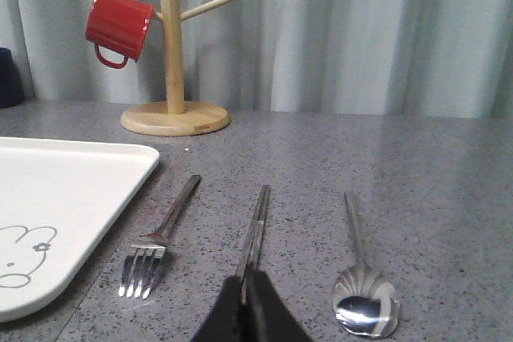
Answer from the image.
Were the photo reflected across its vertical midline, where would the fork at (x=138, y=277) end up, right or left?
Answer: right
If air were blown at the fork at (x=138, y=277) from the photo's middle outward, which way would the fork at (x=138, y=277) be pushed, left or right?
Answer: left
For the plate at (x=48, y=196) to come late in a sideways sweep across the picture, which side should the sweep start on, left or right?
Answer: right
